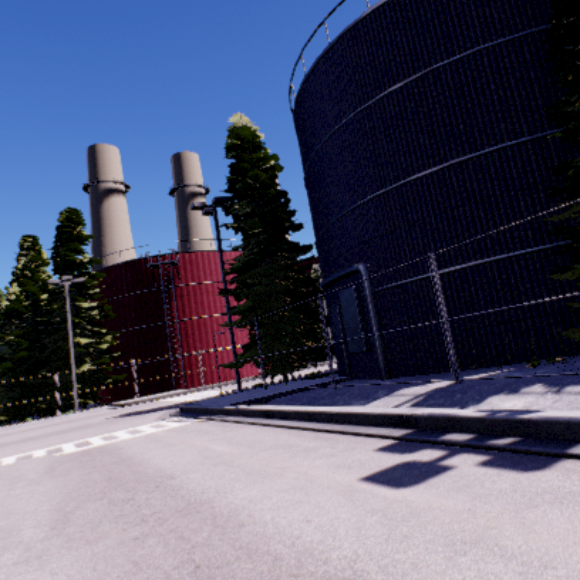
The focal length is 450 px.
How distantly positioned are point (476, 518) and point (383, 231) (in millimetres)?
12076

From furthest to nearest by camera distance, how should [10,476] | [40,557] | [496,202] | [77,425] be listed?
[77,425]
[496,202]
[10,476]
[40,557]

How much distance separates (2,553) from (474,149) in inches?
514

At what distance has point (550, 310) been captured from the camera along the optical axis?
11.5 meters

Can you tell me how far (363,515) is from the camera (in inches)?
157

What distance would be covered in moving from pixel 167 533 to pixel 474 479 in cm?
299

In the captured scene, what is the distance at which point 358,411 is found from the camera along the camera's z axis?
796 cm

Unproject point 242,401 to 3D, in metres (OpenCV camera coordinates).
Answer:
(-1.44, 3.58, 15.22)

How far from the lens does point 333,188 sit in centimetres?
1707

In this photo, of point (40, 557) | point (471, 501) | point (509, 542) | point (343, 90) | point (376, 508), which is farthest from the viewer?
point (343, 90)

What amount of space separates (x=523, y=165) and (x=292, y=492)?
1102 centimetres

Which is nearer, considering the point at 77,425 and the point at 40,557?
the point at 40,557

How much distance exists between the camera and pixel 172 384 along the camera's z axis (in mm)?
41248

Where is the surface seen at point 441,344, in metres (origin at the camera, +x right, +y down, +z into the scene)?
(4.58, 1.62, 13.25)

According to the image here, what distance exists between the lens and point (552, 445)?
176 inches

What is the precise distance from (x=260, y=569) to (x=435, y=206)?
11.8 metres

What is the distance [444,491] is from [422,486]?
10.9 inches

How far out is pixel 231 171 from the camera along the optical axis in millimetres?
24210

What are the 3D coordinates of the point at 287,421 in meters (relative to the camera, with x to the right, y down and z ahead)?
(0.02, 2.82, 10.05)

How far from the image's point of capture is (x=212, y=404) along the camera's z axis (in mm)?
16484

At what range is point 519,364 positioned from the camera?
38.0 ft

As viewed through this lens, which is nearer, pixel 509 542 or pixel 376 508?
pixel 509 542

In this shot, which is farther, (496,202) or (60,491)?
(496,202)
